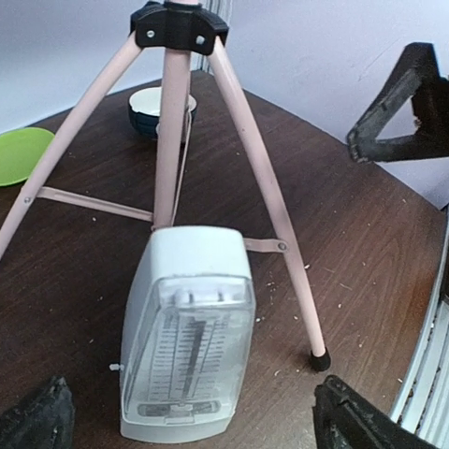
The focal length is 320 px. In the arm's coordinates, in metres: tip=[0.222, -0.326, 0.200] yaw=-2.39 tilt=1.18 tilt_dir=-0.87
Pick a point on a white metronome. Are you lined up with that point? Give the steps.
White metronome: at (189, 318)
Going straight down, the gripper lands at: (169, 440)
Offset right in the picture: about -0.002 m
Offset up in the picture: about 0.029 m
Picture right, in the arm's axes = (cos(yaw), sin(yaw)) = (cos(-2.39), sin(-2.39)) = (-0.731, -0.683)
Picture up, in the arm's axes = (-sin(yaw), cos(yaw)) = (0.683, -0.731)
Move = offset right * picture right + offset up * picture up = -0.002 * (-0.731, -0.683) + 0.029 * (0.683, -0.731) = (0.021, -0.020) m
Target = tip + move = (0.222, -0.326) + (0.021, -0.020) = (0.243, -0.346) m
Distance to move = sqrt(0.021^2 + (-0.020)^2) = 0.029 m
Lined up (within 0.02 m)? 0.029 >= 0.02, so no
